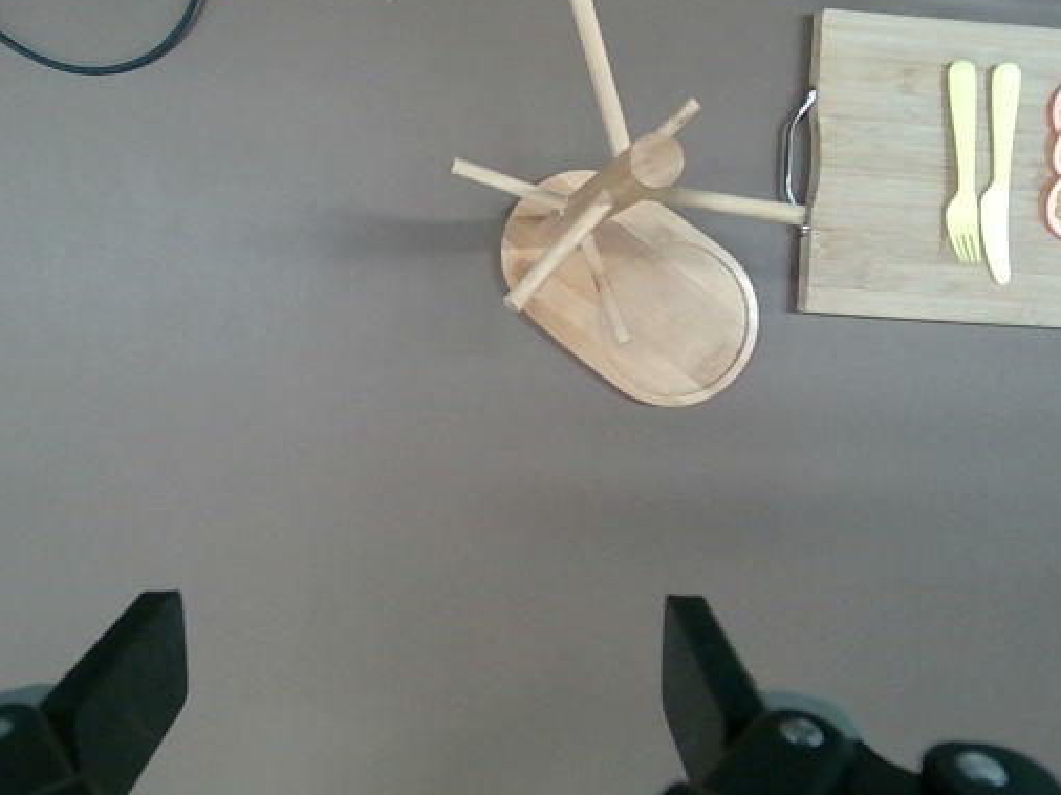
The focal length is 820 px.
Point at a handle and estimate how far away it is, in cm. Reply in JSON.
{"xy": [1005, 82], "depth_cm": 64.0}
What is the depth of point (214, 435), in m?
0.63
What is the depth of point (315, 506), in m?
0.63
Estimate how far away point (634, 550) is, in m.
0.65
